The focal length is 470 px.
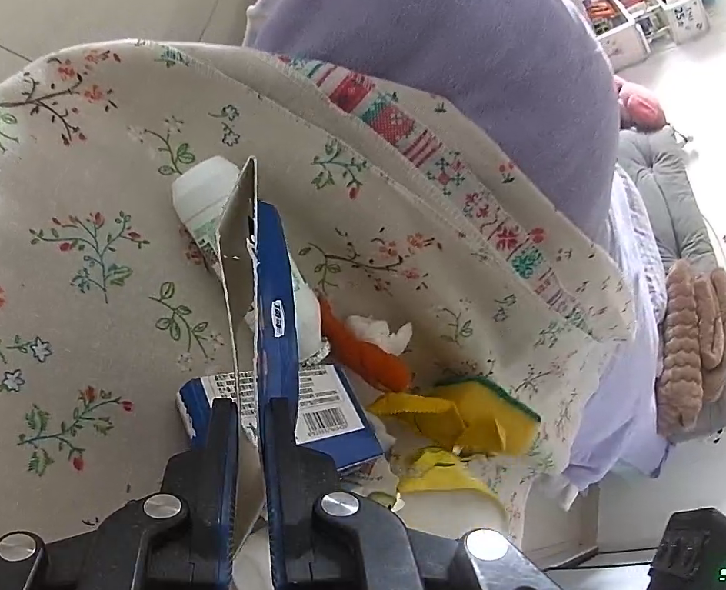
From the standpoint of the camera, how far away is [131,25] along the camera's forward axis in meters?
0.59

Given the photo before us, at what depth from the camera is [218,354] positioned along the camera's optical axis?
8.83 inches

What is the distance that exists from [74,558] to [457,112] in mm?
245

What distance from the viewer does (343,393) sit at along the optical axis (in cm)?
23.0

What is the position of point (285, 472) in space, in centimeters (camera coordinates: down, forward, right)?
(3.4, 8.5, -1.4)

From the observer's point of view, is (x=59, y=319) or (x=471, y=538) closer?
(x=471, y=538)

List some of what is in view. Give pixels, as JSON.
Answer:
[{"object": "blue carton", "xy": [271, 305]}]

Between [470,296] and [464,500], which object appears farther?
[470,296]

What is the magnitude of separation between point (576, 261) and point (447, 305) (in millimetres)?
97

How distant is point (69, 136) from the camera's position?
18.0cm

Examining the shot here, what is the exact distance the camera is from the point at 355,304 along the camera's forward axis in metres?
0.29

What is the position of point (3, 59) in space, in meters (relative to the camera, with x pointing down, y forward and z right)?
(-0.313, 0.418, -0.441)

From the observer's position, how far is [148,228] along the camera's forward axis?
0.681 feet

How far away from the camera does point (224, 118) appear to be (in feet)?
0.72

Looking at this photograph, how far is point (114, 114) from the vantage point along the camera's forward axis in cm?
19.9

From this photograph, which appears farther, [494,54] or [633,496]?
[633,496]

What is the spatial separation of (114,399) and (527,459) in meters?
0.39

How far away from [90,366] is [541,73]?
26.8 cm
